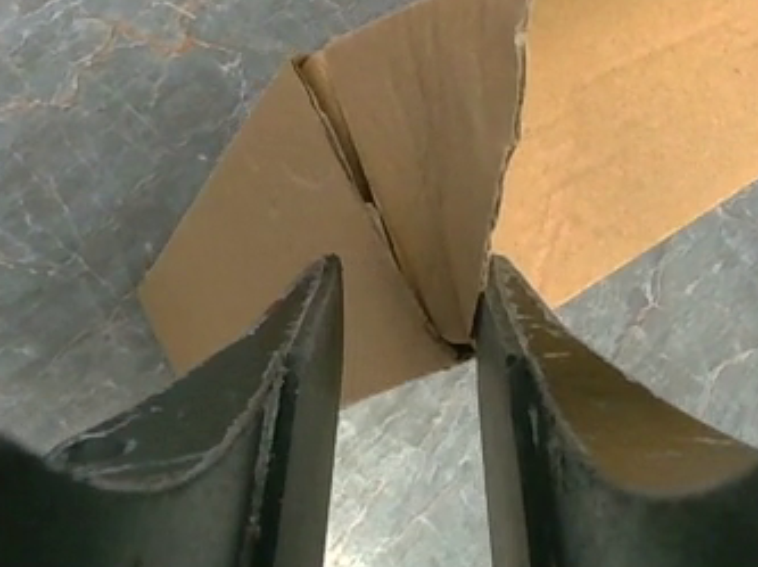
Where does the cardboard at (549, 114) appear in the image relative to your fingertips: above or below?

Above.

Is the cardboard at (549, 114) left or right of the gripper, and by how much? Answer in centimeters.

2.9 centimeters to the right.

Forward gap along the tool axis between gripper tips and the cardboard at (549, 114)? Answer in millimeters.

46 millimeters.

